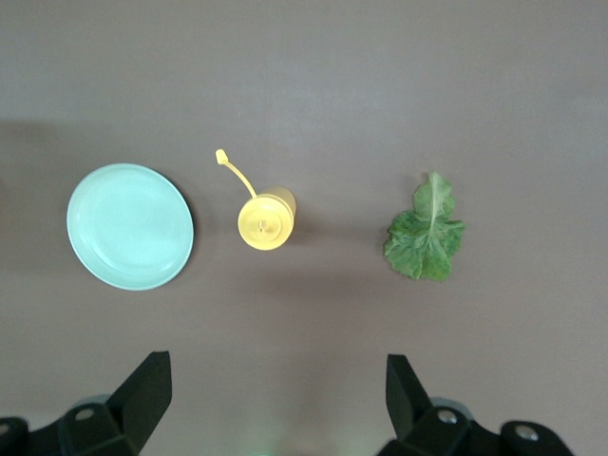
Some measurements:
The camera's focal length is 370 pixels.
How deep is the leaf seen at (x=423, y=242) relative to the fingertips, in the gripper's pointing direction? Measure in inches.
15.8 inches
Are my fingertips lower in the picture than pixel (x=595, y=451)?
no
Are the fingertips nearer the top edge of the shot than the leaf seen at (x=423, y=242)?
no
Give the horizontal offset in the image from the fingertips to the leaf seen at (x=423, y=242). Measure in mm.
194 millimeters to the right
